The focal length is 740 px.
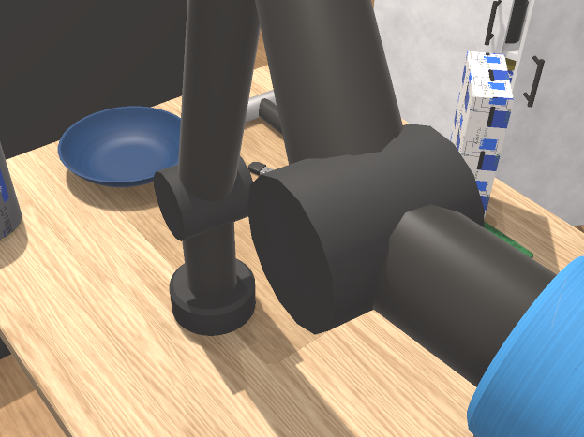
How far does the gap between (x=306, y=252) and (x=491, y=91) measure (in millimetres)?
479

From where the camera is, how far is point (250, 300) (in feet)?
2.188

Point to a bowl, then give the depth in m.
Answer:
[121,145], 0.882 m

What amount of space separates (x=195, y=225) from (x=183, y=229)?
10mm

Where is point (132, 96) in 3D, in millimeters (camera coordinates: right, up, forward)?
(-280, 214, 1310)

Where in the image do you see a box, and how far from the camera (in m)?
(483, 116), 0.673 m

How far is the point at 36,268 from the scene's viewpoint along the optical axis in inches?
28.80

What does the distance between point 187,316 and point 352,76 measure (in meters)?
0.431

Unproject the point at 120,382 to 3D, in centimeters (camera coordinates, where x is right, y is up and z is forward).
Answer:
(-14.5, -13.9, 63.0)

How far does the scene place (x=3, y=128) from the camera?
1.188 metres

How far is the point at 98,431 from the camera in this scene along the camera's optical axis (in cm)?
59.3

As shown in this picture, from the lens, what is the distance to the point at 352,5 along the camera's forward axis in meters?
0.272

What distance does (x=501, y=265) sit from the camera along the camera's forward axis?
0.746ft

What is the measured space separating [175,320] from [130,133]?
299mm

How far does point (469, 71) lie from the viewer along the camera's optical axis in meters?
0.698

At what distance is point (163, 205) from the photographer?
60.6 cm
